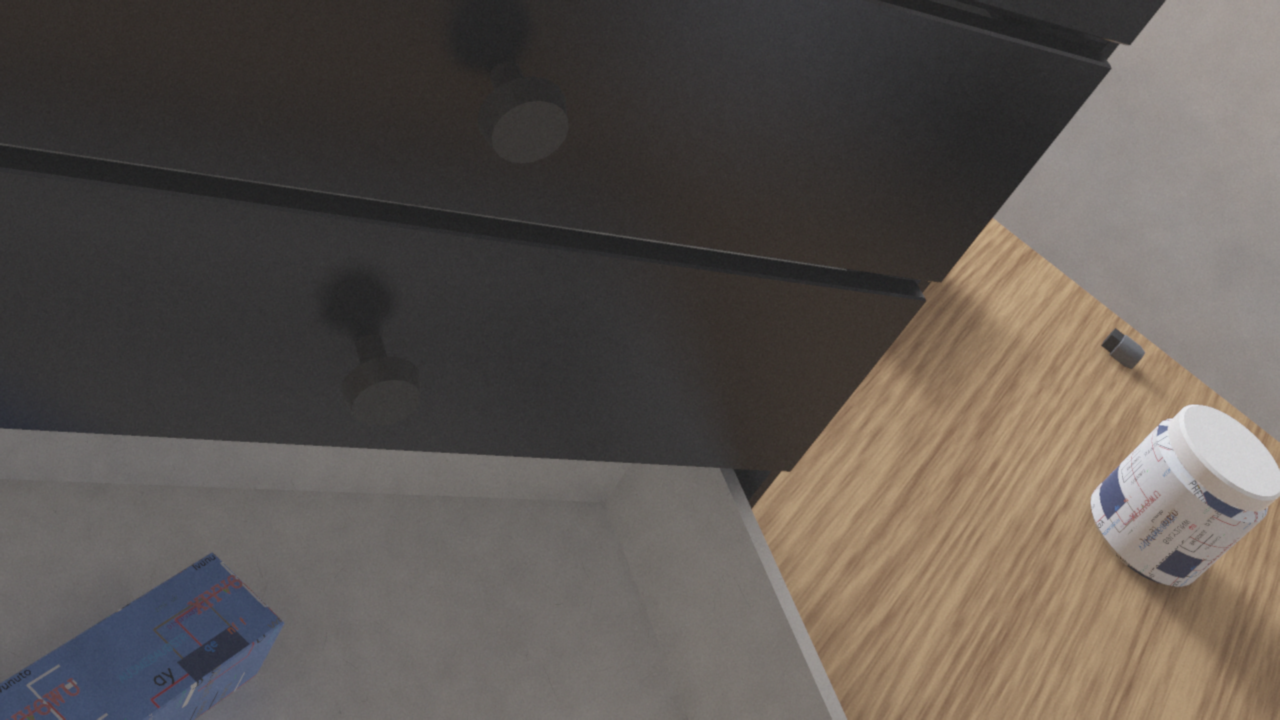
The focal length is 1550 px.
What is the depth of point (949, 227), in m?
0.611
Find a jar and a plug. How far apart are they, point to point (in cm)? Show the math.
Jar: pixel (1185, 495), depth ≈ 98.1 cm
Plug: pixel (1123, 349), depth ≈ 121.1 cm
Offset in the image plane ≈ 9.9 cm
Depth offset = 121.1 − 98.1 = 23.0 cm
Total distance = √(offset in the image plane² + depth offset²) = √(9.9² + 23.0²) = 25.0 cm
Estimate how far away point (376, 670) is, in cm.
67.9
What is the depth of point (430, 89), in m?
0.475
